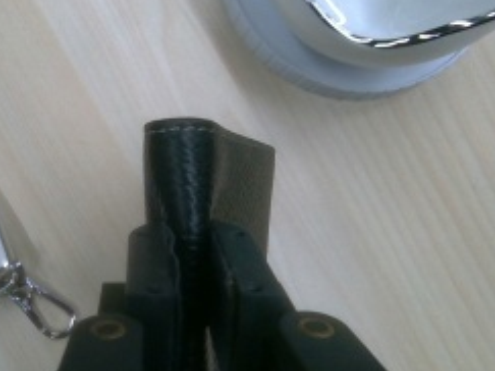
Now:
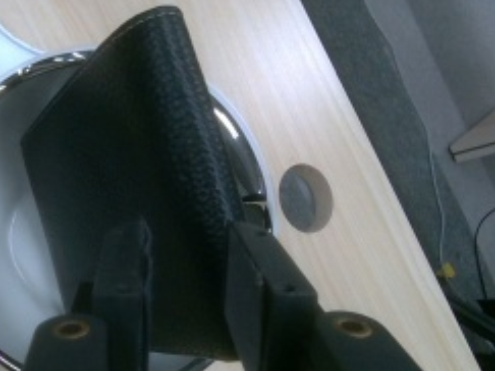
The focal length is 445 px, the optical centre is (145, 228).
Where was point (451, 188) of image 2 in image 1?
out of view
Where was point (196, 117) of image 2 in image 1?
moved
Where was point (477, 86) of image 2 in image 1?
out of view
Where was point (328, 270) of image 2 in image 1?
out of view
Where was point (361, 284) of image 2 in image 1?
out of view
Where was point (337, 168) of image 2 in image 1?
out of view
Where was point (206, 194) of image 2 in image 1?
moved
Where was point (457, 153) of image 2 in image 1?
out of view
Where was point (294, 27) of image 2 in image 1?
out of view
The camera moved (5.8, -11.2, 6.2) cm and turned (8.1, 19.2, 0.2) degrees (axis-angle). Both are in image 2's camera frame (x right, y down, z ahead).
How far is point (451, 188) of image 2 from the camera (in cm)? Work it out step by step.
In image 1: out of view, so can't triangulate
Depth: about 134.9 cm
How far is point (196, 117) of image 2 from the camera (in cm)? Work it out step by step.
In image 1: it moved, so can't triangulate
Depth: about 10.8 cm
